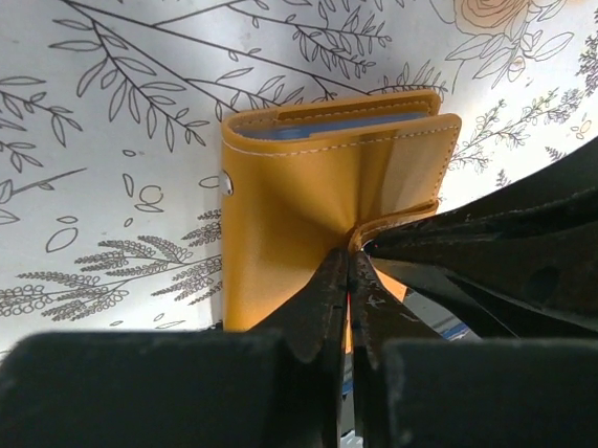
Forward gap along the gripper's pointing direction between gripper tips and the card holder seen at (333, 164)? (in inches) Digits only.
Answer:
0.2
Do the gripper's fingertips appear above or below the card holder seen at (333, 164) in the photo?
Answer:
below
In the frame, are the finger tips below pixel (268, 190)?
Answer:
yes
